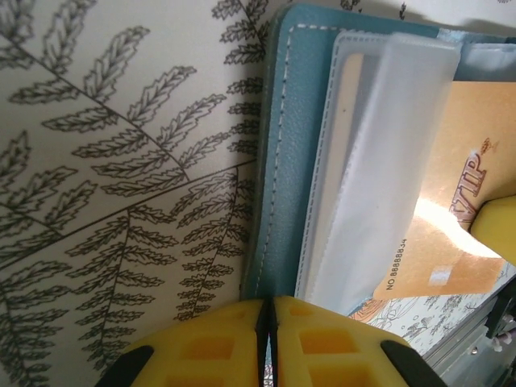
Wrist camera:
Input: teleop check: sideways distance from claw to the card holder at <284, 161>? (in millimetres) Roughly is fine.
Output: right 4 mm
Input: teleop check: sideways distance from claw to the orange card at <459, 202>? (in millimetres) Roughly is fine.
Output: right 69 mm
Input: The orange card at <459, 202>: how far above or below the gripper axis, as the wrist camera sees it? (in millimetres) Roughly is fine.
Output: up 21 mm
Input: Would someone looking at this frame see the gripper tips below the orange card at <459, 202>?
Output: yes
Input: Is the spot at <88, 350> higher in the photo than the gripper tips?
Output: no
